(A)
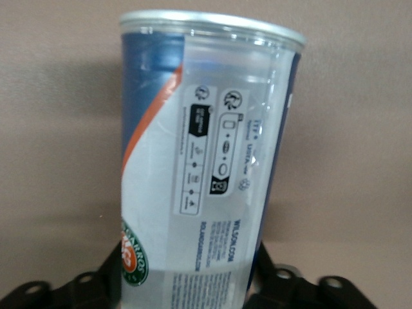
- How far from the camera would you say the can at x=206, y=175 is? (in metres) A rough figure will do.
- Looks like 0.10 meters.
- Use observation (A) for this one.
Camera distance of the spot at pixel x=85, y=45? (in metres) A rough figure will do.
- 0.14 meters, roughly.
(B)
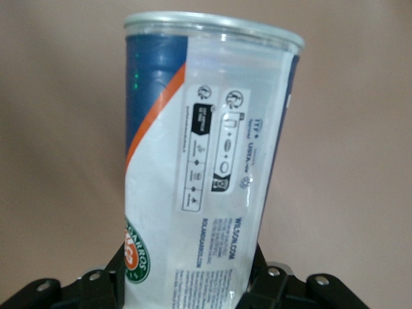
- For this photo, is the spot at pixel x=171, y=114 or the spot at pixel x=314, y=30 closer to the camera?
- That would be the spot at pixel x=171, y=114.
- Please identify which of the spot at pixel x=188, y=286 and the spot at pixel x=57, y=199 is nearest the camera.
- The spot at pixel x=188, y=286, it seems.
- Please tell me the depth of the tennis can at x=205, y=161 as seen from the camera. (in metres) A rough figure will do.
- The camera is 0.10 meters from the tennis can at x=205, y=161.
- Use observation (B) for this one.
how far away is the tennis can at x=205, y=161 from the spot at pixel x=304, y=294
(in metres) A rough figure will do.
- My estimate is 0.07 meters.
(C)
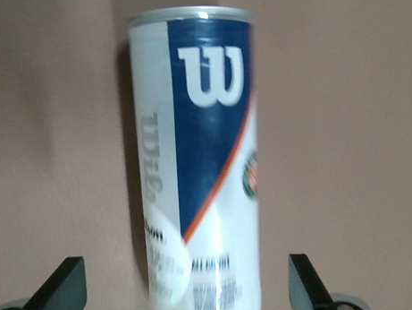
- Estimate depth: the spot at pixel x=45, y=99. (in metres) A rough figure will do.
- 0.22 meters from the camera.
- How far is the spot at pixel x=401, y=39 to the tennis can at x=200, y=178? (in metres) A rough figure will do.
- roughly 0.24 meters
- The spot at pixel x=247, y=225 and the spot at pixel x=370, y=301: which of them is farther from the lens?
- The spot at pixel x=370, y=301 is deeper.
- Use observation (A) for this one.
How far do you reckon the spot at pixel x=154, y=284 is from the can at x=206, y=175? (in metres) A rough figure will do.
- They're about 0.06 meters apart.
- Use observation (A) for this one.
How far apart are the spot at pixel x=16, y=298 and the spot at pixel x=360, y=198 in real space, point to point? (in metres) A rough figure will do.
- Around 0.19 meters, point to point.
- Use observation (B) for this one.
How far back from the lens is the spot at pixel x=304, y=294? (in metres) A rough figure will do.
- That's 0.10 meters.
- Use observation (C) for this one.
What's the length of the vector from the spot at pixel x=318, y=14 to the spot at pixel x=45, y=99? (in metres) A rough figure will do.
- Best guess: 0.21 meters.
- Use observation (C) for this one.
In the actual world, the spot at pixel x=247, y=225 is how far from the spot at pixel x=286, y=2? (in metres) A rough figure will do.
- 0.17 meters or so.
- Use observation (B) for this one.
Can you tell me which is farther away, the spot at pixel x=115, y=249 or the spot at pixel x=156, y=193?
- My answer is the spot at pixel x=115, y=249.
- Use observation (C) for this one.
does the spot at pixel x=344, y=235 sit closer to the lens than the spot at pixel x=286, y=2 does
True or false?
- false
